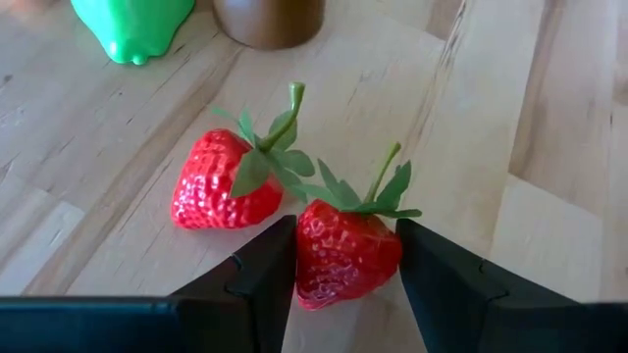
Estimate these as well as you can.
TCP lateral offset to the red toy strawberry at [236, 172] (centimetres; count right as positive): -3.0
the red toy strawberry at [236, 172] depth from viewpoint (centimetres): 8.1
